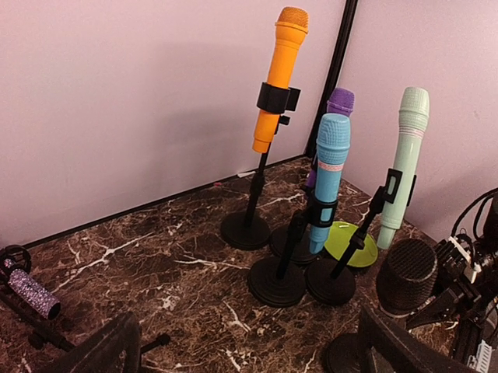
How far left or right should I steer the arm to line up with the microphone at pixel [414, 110] (millimetres)? Answer: 225 mm to the right
Vertically, in the gripper's view, how far is the microphone at pixel [414, 110] from the jaws' center line (millimetres)? Answer: 61 mm up
What is the depth gap between the gripper fingertips and the microphone at pixel [414, 110], along the approach direction only (millimetres)? Answer: roughly 250 mm
